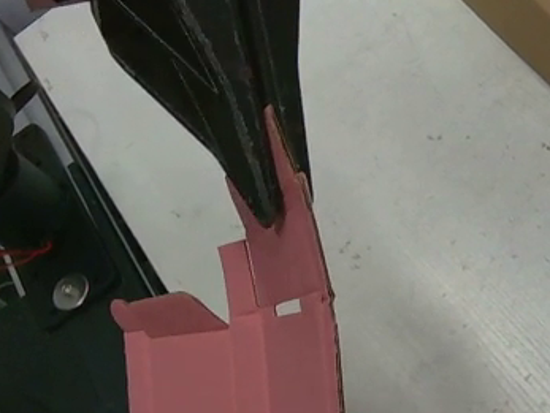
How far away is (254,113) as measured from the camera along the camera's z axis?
164 mm

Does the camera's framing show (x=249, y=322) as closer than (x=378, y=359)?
Yes

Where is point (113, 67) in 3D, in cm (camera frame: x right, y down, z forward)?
(-12.1, -10.4, 50.3)

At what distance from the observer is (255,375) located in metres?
0.25

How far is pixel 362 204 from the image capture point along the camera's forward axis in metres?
0.39

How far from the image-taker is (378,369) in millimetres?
349

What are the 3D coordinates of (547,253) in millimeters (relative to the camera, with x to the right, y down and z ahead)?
(153, 26, 334)

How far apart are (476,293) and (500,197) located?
0.06m

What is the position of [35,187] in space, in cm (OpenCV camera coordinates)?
(-15.9, -1.1, 44.2)

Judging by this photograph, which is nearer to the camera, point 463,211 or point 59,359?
point 463,211

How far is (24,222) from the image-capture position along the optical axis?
17.38 inches

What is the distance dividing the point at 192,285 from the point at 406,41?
21.2 centimetres

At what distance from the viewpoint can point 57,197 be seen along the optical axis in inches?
18.06

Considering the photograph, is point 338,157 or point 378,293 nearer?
point 378,293

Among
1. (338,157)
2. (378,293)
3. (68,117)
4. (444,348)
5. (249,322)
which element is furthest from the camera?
(68,117)

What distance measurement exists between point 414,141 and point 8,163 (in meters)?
0.26

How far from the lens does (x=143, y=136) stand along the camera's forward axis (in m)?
0.47

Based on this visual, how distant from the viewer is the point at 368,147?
15.68 inches

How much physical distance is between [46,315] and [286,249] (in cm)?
29.7

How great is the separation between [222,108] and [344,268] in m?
0.22

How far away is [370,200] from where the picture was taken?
15.19 inches

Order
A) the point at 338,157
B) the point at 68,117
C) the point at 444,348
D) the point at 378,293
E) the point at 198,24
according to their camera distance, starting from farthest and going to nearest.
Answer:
the point at 68,117, the point at 338,157, the point at 378,293, the point at 444,348, the point at 198,24

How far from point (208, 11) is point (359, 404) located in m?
0.26
